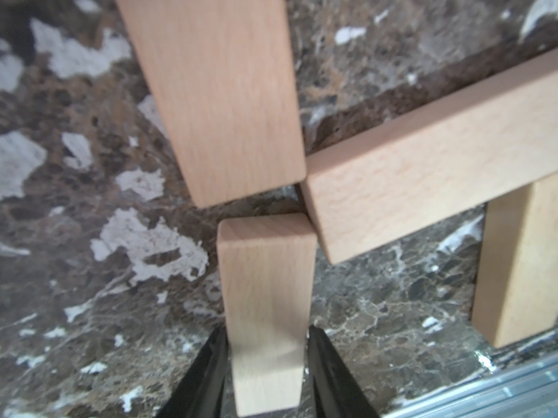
Question: Find the distance between the point at 52,224 and the camera. Answer in a sentence.
Answer: It's 6.6 cm away.

Question: How far away from the viewer does the point at 142,255 sit? Tell me briefly.
Answer: Roughly 7.6 cm from the viewpoint.

Question: The point at 15,283 and the point at 463,332: which of them is farther from the lens? Answer in a sentence.
Answer: The more distant is the point at 463,332.

Question: Let me know the depth of the point at 407,273. Tell me briefly.
Answer: Around 10.3 cm.

Question: Tell me the distance from the viewpoint to the point at 211,232. Answer in a sentence.
Answer: I'd estimate 7.7 cm.

